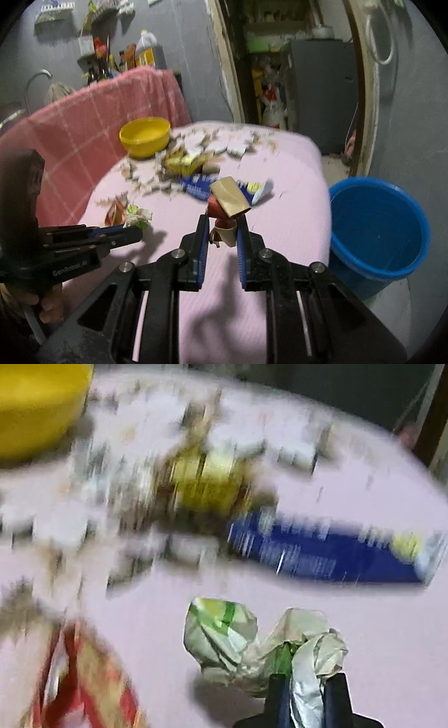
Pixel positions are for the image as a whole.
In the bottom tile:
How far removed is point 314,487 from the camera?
0.303 m

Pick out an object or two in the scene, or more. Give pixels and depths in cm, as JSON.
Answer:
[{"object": "pink counter", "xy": [430, 699], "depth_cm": 16.5}]

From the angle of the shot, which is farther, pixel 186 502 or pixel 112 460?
pixel 112 460

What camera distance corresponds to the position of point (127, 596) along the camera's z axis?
191mm

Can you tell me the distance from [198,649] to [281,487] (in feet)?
0.625

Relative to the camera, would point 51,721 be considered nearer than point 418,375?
Yes

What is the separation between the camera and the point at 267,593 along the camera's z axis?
0.210m

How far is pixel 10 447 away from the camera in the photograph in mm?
250

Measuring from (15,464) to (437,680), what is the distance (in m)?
0.318

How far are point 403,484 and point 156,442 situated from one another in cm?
21.5

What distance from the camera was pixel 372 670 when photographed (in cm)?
17.7

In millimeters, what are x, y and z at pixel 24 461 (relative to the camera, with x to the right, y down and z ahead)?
(-157, -68, 279)

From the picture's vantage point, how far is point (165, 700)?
0.508 ft

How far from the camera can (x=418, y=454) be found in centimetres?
102.0

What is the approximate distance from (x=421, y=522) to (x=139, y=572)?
0.711 feet

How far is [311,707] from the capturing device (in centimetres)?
10.5

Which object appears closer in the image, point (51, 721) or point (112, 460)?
point (51, 721)

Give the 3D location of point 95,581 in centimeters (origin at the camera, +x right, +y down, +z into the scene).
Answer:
(-6.7, 1.7, 19.7)
